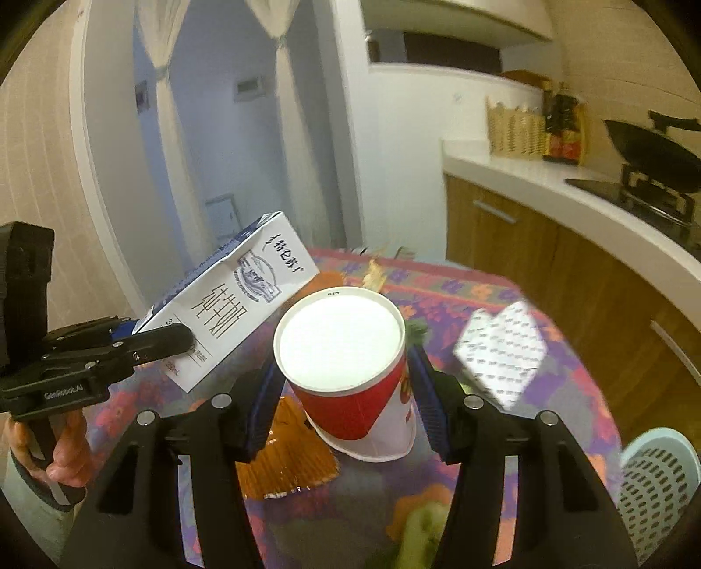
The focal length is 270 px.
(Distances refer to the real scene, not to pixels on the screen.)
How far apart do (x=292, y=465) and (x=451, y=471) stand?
0.12 m

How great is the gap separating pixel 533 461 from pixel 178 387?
0.32 metres

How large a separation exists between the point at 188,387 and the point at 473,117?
0.84 meters

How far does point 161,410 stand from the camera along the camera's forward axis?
0.722ft

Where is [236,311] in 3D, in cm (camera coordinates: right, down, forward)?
(-7.3, 1.8, 16.3)

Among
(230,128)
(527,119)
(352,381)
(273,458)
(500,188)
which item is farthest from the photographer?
(230,128)

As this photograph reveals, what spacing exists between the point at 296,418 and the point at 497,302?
0.832ft

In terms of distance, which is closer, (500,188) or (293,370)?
(293,370)

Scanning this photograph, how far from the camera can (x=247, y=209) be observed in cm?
200.1

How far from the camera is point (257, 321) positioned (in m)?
0.17

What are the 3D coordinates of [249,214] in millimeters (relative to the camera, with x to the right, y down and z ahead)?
(-808, -566, 2026)

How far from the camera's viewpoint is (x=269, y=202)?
6.587ft

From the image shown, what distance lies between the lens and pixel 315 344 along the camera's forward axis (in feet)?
0.32

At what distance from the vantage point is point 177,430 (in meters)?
0.06

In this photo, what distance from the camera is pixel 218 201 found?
190.9 centimetres

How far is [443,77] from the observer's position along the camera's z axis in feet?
1.72

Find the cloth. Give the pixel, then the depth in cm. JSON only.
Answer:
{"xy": [566, 352], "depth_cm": 20.4}

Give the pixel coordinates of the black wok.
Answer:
[653,153]

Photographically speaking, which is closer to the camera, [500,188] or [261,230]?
[261,230]
